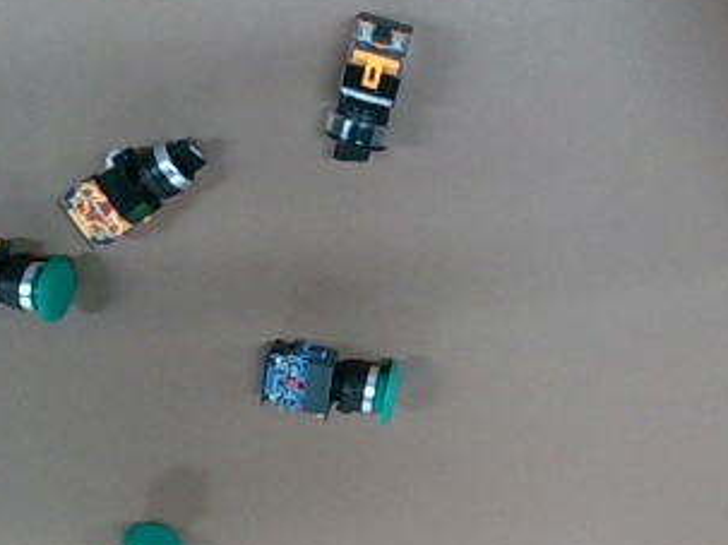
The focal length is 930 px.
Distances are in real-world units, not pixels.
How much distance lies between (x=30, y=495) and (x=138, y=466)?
0.075 metres

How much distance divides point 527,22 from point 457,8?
0.039 metres

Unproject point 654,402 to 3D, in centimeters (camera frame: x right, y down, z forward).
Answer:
(18.4, 8.2, 56.9)

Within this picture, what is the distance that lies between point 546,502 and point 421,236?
19.9 centimetres

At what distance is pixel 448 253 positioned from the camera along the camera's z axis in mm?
550

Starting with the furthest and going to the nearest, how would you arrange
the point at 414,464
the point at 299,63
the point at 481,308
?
the point at 414,464, the point at 481,308, the point at 299,63

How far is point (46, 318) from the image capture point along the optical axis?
1.806 ft

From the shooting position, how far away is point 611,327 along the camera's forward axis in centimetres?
55.7

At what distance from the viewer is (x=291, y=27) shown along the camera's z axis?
519 millimetres

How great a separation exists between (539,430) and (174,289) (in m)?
0.241

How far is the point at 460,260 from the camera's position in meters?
0.551

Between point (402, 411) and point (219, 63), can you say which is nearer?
point (219, 63)

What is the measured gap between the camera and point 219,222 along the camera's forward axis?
0.556m

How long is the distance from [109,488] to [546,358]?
0.294 meters

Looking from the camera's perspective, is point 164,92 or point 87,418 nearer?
point 164,92

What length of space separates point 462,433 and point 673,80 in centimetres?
24.9

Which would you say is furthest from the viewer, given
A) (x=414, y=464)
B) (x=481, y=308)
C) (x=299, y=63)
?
(x=414, y=464)

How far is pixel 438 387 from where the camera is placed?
0.577m

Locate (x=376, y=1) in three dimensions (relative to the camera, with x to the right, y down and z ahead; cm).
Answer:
(0.8, -14.5, 51.1)

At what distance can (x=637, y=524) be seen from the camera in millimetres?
597

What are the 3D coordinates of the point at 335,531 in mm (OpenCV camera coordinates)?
(-18, 173, 615)

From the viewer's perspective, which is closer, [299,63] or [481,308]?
[299,63]

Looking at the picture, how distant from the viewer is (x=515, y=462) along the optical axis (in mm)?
590
